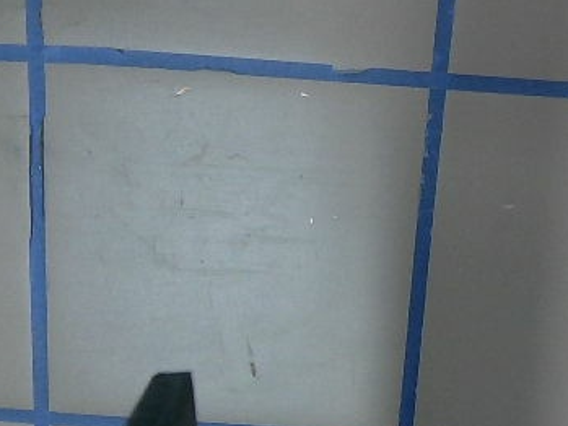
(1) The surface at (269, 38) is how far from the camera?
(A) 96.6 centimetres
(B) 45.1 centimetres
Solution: B
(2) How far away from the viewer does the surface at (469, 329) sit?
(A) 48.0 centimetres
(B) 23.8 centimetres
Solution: A
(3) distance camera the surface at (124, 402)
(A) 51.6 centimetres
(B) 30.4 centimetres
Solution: A
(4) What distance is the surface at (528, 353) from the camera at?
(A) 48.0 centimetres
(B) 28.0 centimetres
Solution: A
